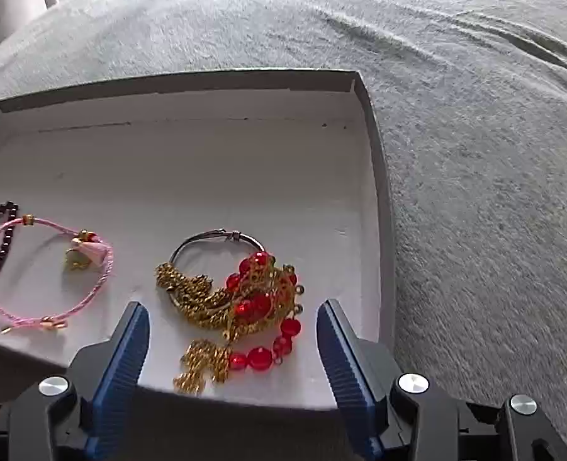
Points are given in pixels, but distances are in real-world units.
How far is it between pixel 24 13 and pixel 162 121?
1.78m

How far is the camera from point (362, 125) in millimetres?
206

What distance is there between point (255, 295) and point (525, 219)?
0.476 feet

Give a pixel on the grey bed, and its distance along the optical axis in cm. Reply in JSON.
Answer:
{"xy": [516, 155], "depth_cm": 20.7}

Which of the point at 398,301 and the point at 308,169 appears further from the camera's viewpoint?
the point at 308,169

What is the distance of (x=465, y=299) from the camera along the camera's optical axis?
154mm

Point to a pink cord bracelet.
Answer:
(91, 287)

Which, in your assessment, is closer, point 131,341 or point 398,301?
point 131,341

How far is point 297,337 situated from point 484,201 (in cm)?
12.4

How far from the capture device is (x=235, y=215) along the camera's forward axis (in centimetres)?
19.3

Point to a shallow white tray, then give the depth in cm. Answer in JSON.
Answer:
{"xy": [184, 155], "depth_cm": 22.7}

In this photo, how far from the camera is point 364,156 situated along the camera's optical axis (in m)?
0.19

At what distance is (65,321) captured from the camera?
0.15 metres

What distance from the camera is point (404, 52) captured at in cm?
30.4

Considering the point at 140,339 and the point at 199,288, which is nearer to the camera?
the point at 140,339

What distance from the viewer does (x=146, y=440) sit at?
12.2 centimetres

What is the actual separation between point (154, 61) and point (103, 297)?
255 mm

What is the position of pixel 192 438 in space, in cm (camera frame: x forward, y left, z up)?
(12.3, 3.0, -7.6)

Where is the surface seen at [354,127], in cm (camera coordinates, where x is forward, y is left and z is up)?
(22.3, -4.3, 6.0)

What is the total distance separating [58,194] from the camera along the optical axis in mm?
213
